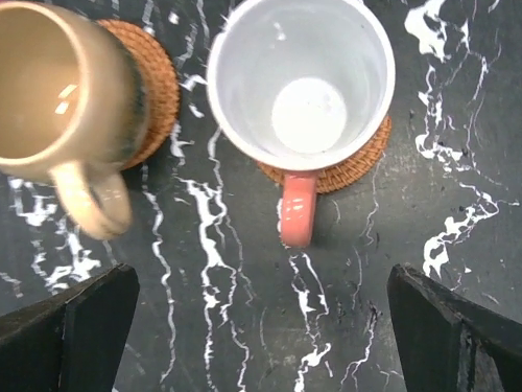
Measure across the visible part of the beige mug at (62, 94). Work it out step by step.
True size ~ 9.2 cm
Opposite edges: (8, 174), (106, 31)
Apparent size = sqrt((106 - 8)**2 + (174 - 31)**2) = 173 px
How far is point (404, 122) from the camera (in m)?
0.298
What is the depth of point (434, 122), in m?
0.295
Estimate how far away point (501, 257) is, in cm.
29.1
